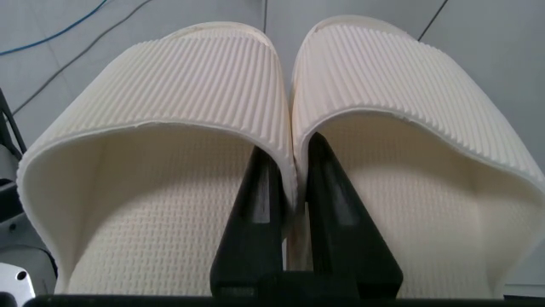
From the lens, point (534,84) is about 223 mm away.
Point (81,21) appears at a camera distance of 935 mm.
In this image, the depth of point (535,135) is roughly 238 mm.
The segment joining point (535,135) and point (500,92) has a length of 46 mm.
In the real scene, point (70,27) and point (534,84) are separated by 1193 mm, point to point.
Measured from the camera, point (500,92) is 246 mm away.
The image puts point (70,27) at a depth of 925 mm.
